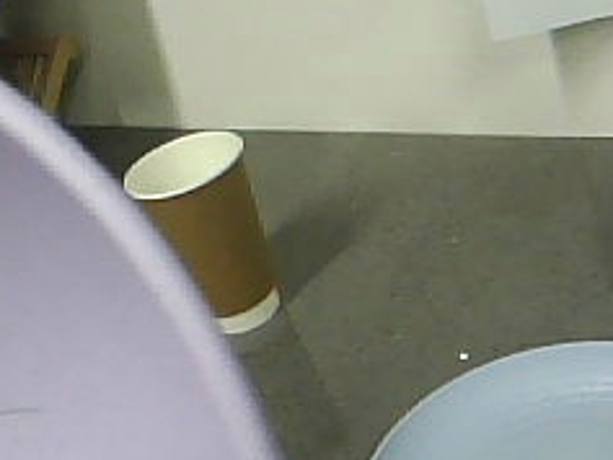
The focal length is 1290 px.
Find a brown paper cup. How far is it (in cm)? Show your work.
Position in the image: (190, 184)
Edges: (167, 142), (278, 301)
Apparent size = sqrt((278 - 167)^2 + (301 - 142)^2) = 194 px
Physical size: about 14.2 cm
Distance = focal length * physical size / apparent size = 1290 * 14.2 / 194 = 94.4 cm
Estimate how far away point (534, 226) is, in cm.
93.8
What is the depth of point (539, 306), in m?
0.850
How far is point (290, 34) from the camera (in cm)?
114.6
